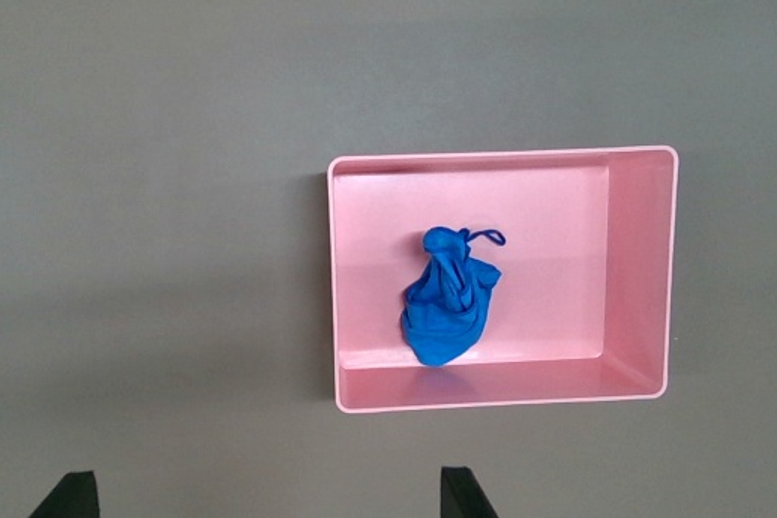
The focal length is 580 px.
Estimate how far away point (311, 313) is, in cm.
63.1
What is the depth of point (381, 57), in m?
0.59
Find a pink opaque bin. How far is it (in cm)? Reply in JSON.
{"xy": [576, 332], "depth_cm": 64.2}
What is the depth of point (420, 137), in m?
0.60
